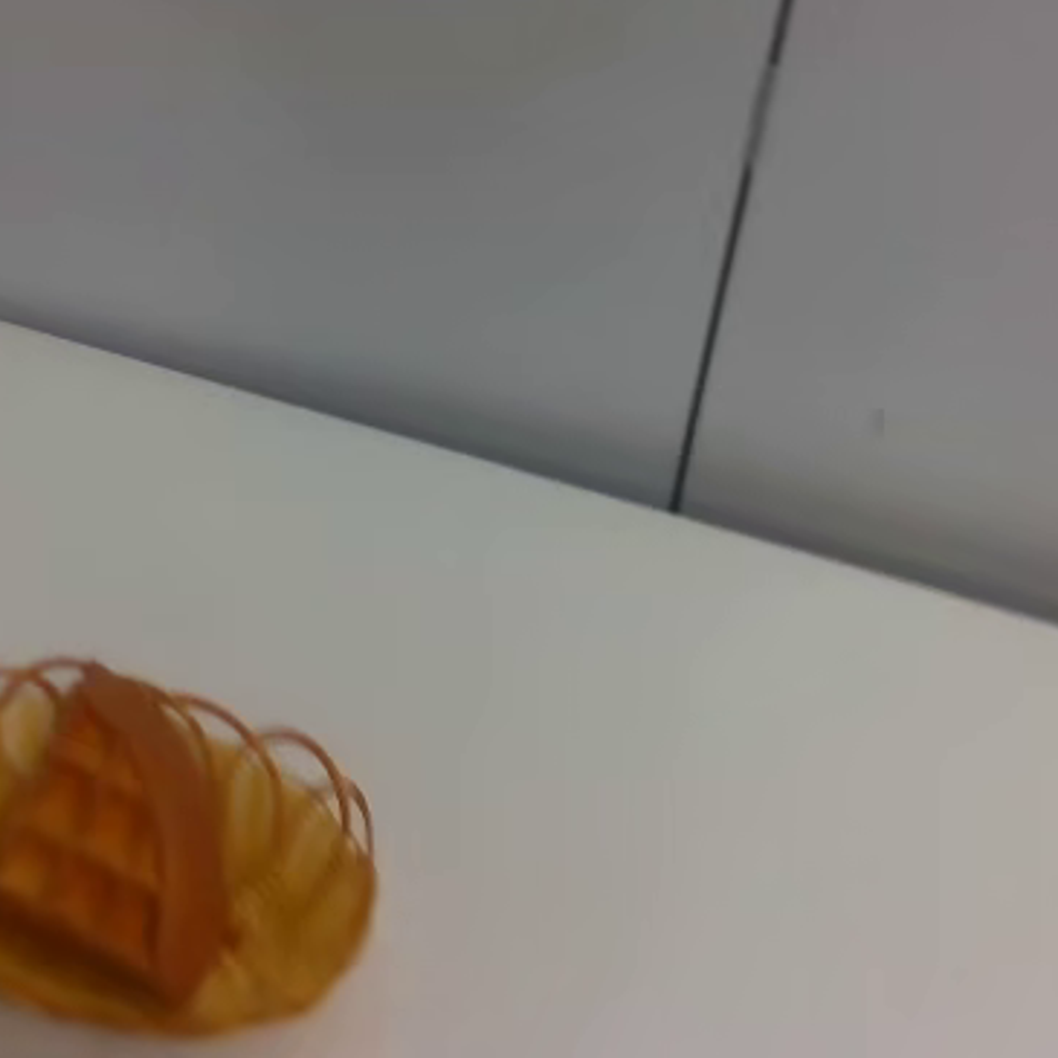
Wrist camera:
Is the waffle narrow enough to fit between the fingers when they open to 4.7 centimetres? Answer yes or no.
Answer: No
Which way along the image's horizontal axis does the waffle need to go to meet the basket at <302, 888>? Reply with left or right.
Answer: right
